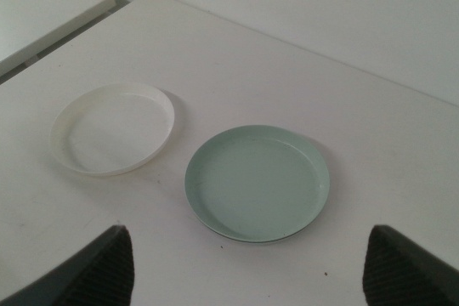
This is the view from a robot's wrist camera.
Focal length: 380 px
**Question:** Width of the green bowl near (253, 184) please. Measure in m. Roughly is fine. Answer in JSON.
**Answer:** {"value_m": 0.19}

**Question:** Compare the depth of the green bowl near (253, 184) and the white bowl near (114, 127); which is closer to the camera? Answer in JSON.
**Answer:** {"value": "green bowl"}

